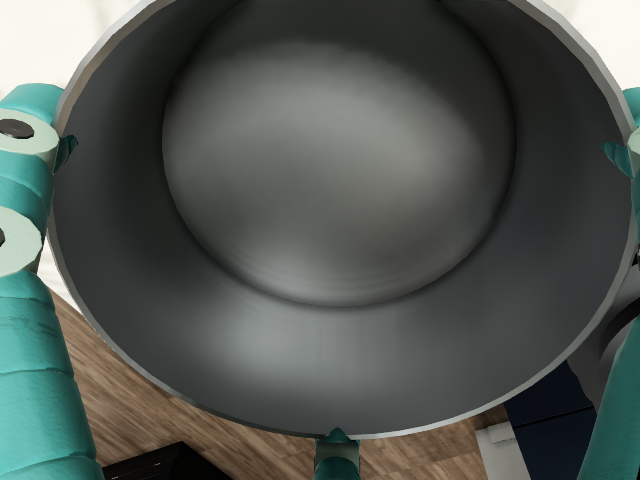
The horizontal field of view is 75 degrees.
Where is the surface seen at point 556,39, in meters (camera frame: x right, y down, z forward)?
(0.047, -0.040, 0.083)

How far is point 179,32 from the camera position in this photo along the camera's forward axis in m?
0.117

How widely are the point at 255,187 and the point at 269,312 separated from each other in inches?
2.47

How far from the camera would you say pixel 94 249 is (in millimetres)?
133

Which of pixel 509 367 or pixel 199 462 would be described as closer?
pixel 509 367

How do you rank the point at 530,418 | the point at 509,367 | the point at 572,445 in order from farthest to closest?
1. the point at 530,418
2. the point at 572,445
3. the point at 509,367

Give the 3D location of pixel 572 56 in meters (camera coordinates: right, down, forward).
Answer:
(0.051, -0.037, 0.085)

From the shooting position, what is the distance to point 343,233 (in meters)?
0.190

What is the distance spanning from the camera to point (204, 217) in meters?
0.188

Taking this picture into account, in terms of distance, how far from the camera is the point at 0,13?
170 mm

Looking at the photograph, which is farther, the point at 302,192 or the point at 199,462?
the point at 199,462

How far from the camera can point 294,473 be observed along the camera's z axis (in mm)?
2136

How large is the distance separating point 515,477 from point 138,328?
1943 mm

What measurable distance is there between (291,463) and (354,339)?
217.2cm

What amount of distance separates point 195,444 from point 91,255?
2196mm

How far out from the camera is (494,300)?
0.548 feet

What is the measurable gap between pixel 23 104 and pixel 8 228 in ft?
0.135

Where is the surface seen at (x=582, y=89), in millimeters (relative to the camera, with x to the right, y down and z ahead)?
(60, -34, 96)

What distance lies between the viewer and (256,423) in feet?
0.527

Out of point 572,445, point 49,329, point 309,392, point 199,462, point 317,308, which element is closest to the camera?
point 49,329

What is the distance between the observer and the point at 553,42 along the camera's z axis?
0.086 meters

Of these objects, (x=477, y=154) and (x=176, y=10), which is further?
(x=477, y=154)

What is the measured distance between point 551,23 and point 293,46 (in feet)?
0.294
